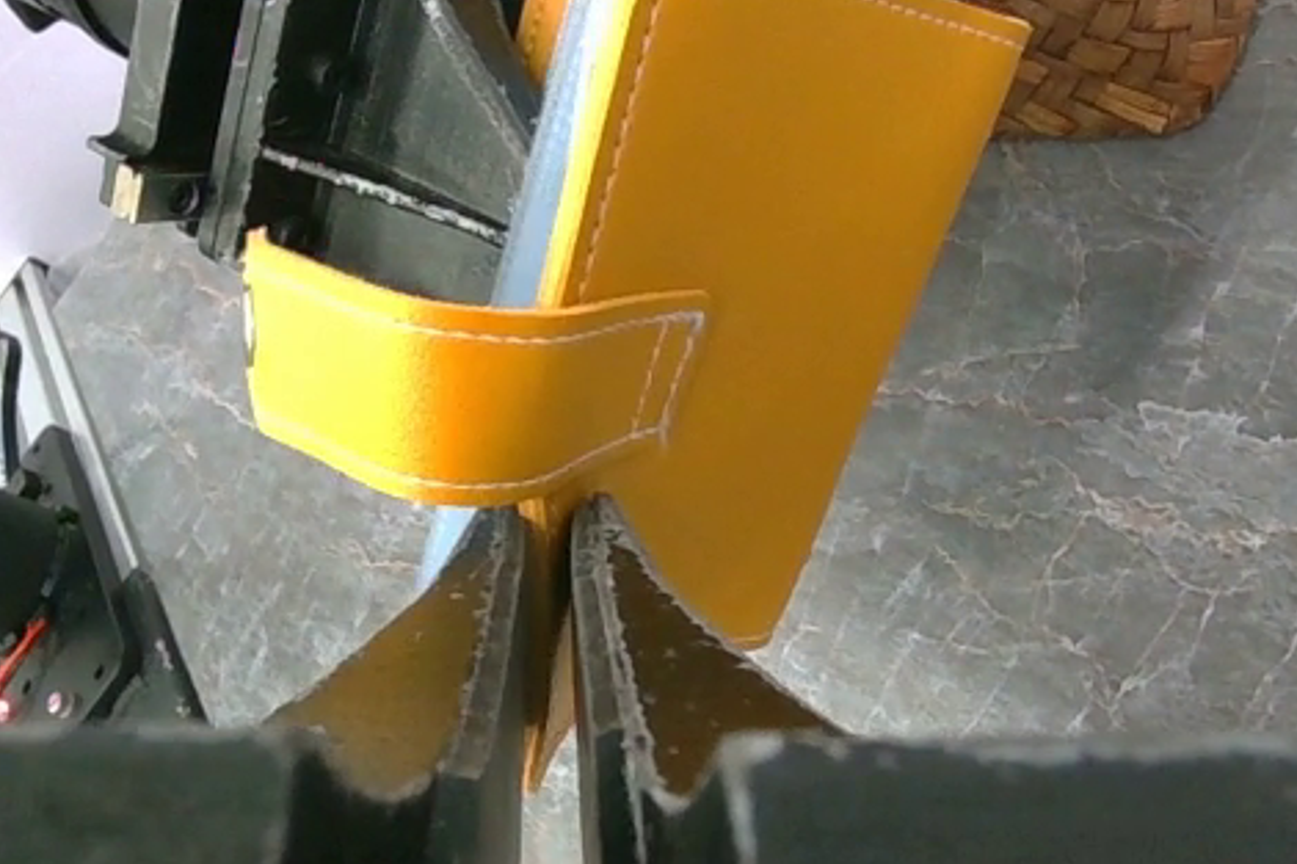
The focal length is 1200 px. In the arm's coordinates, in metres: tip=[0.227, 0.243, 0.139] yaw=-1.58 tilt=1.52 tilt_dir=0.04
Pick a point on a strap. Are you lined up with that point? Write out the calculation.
Strap: at (467, 404)
Where the gripper would land if lowered vertically: (549, 516)
Error right in the image ≈ 0.013 m (measured in the arm's xy plane; from this camera angle, the point appears left of the landing spot)
Error up in the image ≈ -0.004 m
Image right, in the arm's axes = (cos(yaw), sin(yaw)) = (cos(-1.58), sin(-1.58)) = (-0.009, -1.000)
Image up, in the arm's axes = (-sin(yaw), cos(yaw)) = (1.000, -0.009)
Move = error right · image right + error up · image up = 0.013 · (-0.009, -1.000) + (-0.004) · (1.000, -0.009) = (-0.004, -0.013) m
Goal = tip + move = (0.227, 0.243) + (-0.004, -0.013) = (0.223, 0.230) m
Length of the move = √((-0.004)² + (-0.013)²) = 0.014 m
Lined up (within 0.02 m)? 0.014 < 0.02, so yes
